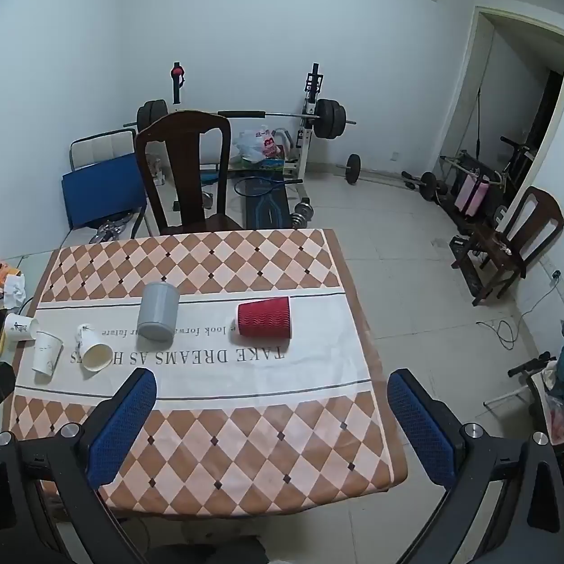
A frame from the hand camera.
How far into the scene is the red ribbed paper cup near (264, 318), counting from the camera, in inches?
20.6
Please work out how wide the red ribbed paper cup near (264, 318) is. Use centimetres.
10.3
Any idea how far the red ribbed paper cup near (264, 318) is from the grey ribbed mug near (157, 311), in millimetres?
207
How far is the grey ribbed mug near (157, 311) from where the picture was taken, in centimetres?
50.0
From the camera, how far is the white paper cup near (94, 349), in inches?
18.2
